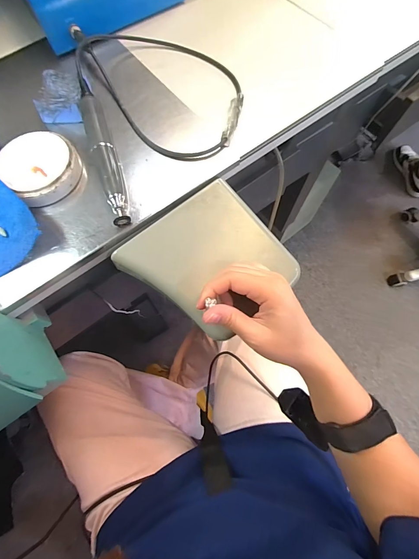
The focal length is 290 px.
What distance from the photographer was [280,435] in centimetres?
43.4

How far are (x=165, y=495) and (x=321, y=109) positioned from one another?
0.545 metres

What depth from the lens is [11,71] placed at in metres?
0.439

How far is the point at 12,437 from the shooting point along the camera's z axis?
0.893 meters

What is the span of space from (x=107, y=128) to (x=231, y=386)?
1.493 ft

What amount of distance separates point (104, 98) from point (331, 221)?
3.619ft

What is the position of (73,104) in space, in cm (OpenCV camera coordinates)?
(-16.7, -21.5, 33.3)

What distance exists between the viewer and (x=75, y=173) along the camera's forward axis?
0.317 meters

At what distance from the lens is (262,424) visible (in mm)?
460

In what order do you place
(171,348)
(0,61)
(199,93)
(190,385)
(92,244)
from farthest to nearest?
(171,348) → (190,385) → (0,61) → (199,93) → (92,244)

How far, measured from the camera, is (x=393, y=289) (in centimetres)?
118.6

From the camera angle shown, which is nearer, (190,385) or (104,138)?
(104,138)

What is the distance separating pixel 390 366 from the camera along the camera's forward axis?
112.8 cm

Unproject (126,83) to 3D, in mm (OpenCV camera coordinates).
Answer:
(-115, -269, 374)

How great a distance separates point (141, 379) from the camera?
73.8 cm

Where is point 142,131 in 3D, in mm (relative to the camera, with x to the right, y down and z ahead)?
(-83, -183, 342)

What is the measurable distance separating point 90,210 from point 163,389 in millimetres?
584

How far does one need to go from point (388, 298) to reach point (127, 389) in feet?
3.484

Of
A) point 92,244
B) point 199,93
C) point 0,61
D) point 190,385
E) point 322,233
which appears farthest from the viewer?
point 322,233

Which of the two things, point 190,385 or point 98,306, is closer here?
point 98,306

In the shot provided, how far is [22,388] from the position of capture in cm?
24.4

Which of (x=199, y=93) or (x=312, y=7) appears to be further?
(x=312, y=7)

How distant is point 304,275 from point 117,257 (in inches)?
41.86
